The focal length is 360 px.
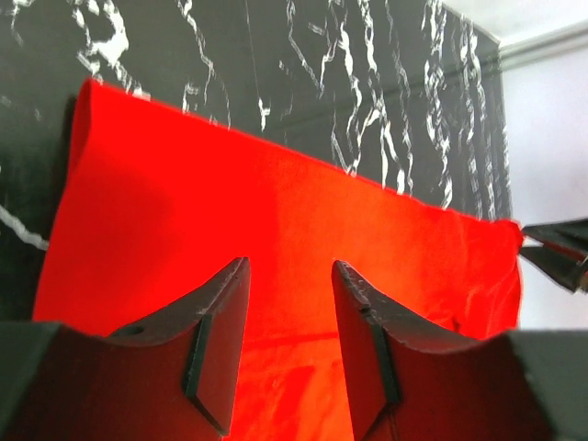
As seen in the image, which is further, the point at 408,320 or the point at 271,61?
the point at 271,61

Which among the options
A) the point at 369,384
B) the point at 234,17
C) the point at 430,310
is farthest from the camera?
the point at 430,310

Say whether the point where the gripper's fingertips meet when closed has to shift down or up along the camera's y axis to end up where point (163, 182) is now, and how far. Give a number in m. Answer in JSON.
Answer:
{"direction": "up", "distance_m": 0.037}

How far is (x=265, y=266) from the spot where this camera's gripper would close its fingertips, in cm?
5.0

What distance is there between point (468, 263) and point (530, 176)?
0.323 meters

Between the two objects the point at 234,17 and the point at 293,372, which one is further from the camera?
the point at 293,372

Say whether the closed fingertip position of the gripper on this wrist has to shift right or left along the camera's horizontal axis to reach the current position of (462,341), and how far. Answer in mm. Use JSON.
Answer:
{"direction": "right", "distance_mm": 34}

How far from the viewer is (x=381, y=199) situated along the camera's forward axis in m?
0.281

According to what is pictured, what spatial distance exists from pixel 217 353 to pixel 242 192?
105 millimetres

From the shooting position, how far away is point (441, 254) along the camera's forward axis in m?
0.355

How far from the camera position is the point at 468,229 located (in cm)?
39.7

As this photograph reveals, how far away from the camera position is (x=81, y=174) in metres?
0.134

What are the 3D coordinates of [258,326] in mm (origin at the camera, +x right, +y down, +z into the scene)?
(-20, 55, 193)

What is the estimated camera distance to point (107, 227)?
14.0cm

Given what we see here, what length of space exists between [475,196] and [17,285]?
464 millimetres

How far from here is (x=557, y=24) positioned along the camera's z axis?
0.513 meters

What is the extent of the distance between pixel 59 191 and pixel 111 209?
0.74 inches

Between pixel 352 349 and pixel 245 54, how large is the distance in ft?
0.538

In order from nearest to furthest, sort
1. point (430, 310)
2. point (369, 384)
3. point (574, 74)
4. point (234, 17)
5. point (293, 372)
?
point (369, 384) → point (234, 17) → point (293, 372) → point (430, 310) → point (574, 74)

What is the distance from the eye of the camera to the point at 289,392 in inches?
8.23

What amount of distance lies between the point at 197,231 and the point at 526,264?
24.63 inches

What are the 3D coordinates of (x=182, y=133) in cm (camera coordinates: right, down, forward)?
(-5.2, -4.1, 16.3)

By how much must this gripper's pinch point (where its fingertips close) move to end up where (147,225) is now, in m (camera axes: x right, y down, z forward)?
(-0.061, -0.019, 0.002)

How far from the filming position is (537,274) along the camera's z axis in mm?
598

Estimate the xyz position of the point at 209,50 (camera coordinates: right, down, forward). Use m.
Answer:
(-0.044, -0.088, 0.179)

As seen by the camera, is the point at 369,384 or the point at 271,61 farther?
the point at 271,61

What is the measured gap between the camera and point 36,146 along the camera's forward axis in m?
0.127
